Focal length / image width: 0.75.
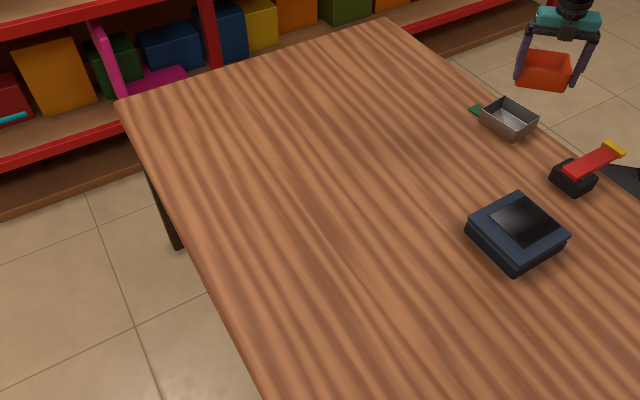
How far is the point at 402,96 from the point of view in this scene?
1668mm

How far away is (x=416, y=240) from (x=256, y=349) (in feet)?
1.61

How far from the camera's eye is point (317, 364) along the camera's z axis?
104.2 centimetres

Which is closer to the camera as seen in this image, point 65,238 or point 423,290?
point 423,290

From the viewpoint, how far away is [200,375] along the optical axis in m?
1.83

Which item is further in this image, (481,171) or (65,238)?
(65,238)

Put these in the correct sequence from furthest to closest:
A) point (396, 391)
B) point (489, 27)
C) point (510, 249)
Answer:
point (489, 27) → point (510, 249) → point (396, 391)

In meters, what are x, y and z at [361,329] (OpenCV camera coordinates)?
(0.094, 0.292, 1.096)

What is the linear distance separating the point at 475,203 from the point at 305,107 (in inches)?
25.22

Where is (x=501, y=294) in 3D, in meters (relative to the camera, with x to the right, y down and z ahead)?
(0.432, 0.225, 1.156)

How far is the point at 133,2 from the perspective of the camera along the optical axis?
195.1 cm

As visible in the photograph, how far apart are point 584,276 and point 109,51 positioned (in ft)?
6.33

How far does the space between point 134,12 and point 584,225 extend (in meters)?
2.39

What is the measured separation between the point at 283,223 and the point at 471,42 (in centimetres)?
255.1

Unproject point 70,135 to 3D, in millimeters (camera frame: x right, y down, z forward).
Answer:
(-1141, -295, 2223)

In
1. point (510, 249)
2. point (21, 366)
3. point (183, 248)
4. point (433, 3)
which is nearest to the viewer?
point (510, 249)

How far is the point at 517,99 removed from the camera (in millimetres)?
2967

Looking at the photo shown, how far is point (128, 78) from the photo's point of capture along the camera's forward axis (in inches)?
93.60

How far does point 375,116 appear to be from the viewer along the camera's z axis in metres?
1.60

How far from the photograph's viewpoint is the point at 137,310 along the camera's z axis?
201.5 centimetres

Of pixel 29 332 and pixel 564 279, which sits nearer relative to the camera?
pixel 564 279

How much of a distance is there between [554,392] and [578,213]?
52.9 cm

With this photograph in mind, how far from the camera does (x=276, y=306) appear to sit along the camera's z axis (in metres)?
1.13
